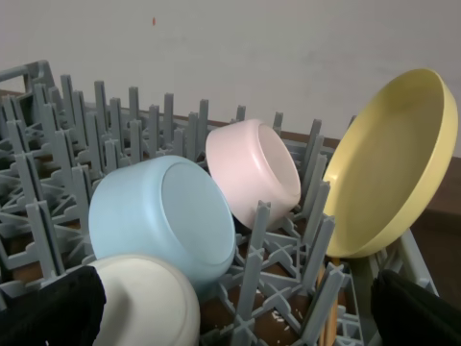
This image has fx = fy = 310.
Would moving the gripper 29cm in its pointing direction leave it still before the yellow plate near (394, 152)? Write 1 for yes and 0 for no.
0

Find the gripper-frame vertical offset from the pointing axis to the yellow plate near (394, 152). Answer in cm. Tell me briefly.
It's 4.1cm down in the gripper's frame.

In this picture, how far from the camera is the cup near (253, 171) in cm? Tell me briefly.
Maybe 27.5cm.

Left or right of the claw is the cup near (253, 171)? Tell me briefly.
Right, I think.

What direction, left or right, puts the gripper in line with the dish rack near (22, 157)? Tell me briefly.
I'd say left.

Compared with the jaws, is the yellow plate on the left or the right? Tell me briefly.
right

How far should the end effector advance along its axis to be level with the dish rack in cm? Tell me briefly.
17.3cm from the fingertips.

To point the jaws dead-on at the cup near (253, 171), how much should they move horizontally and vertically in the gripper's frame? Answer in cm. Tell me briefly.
Go 1.3cm right and 4.7cm down.

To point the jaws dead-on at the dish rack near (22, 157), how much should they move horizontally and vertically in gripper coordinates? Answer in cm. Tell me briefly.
Move the gripper 18.4cm left and 3.2cm down.

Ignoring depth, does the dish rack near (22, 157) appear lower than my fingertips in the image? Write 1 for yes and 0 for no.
0.

